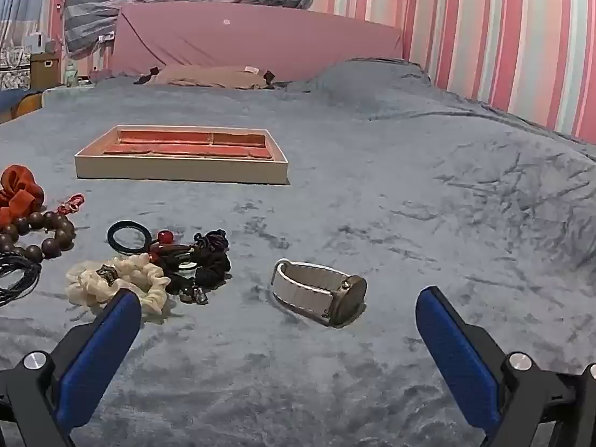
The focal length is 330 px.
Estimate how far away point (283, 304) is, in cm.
26.8
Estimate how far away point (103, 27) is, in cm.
189.4
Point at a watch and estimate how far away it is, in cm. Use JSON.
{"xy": [321, 293], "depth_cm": 25.2}
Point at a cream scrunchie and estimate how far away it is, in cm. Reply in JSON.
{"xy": [141, 277], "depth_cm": 24.4}
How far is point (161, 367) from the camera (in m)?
0.184
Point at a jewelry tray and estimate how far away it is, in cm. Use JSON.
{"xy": [141, 145], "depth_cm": 63.6}
